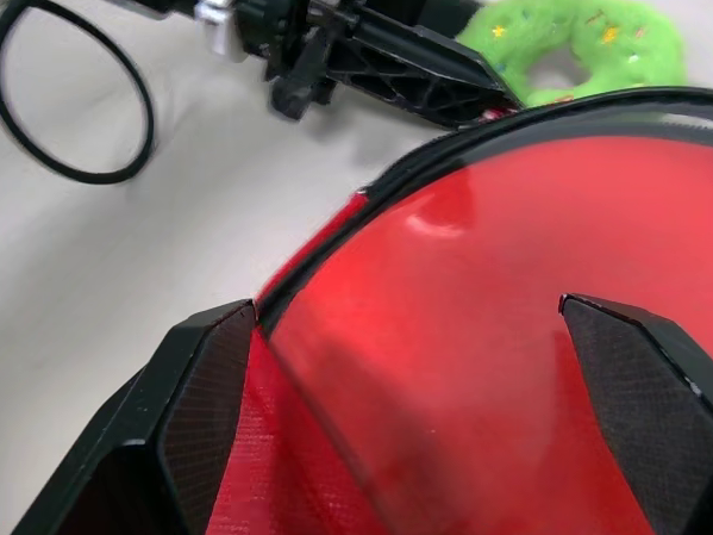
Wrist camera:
**Question:** Depth of point (401, 75) from the viewer?
1. 17.0 cm 2. 33.6 cm 3. 8.6 cm
**Answer:** 1

**Question:** Verify: point (216, 477) has smaller depth from the camera than point (333, 418).
1. No 2. Yes
**Answer:** 2

**Question:** Please tell me whether point (474, 341) or point (279, 62) is farther from the camera.
1. point (474, 341) 2. point (279, 62)
**Answer:** 2

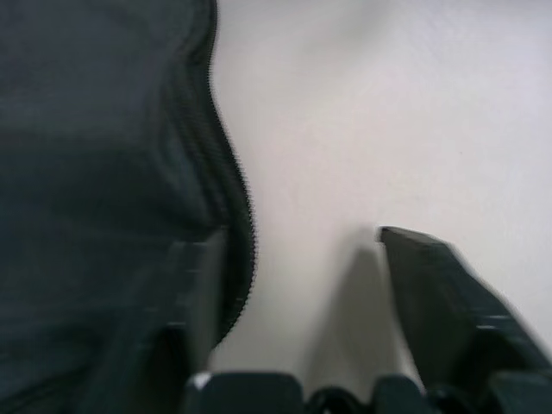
**Question:** Depth of point (329, 379) from the viewer?
1. 14.7 cm 2. 9.5 cm
**Answer:** 2

**Question:** Verify: point (293, 352) has smaller depth from the camera than point (469, 193).
1. Yes 2. No
**Answer:** 1

**Question:** Please tell me whether point (458, 73) or point (392, 200) is farther from the camera.
1. point (392, 200) 2. point (458, 73)
**Answer:** 2

